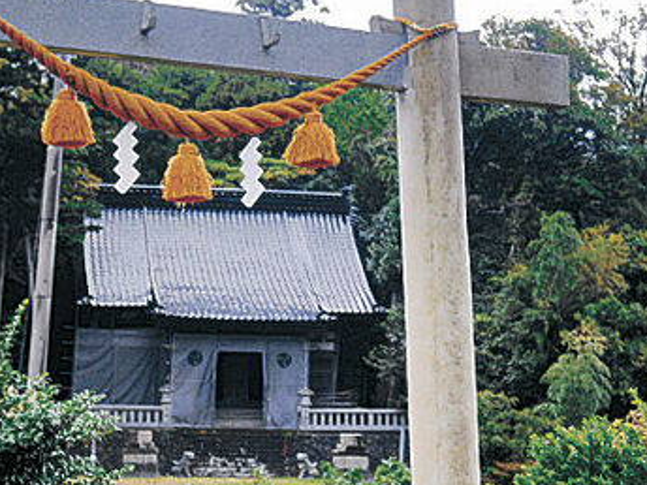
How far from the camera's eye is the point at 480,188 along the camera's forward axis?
2149cm

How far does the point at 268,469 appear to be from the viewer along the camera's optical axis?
20201 millimetres

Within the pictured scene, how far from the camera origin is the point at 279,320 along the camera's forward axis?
2203 cm

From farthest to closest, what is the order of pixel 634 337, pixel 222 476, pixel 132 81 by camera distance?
pixel 132 81 → pixel 222 476 → pixel 634 337

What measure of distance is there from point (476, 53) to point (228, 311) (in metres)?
16.2

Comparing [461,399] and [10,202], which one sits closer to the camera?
[461,399]

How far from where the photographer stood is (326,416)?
2095 cm

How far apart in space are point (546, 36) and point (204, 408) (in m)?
9.93

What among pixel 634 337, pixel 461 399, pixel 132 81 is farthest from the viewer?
pixel 132 81

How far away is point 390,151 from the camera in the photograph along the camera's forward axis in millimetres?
23700

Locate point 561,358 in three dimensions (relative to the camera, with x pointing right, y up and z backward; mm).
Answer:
(2981, -1452, -14684)

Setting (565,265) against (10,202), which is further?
(10,202)

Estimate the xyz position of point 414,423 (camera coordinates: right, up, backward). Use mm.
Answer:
(455, -905, -5830)

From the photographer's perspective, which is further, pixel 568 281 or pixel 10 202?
pixel 10 202

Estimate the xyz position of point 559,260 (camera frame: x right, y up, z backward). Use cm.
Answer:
(319, -25, -1588)

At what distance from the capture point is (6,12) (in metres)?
5.47

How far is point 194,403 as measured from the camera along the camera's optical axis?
22.1m

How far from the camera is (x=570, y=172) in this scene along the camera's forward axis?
66.6ft

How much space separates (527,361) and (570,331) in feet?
2.46

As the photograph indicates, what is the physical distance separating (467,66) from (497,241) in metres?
15.2

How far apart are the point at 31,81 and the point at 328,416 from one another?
7.72m

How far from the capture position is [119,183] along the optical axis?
562 centimetres

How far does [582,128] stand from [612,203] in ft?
5.82
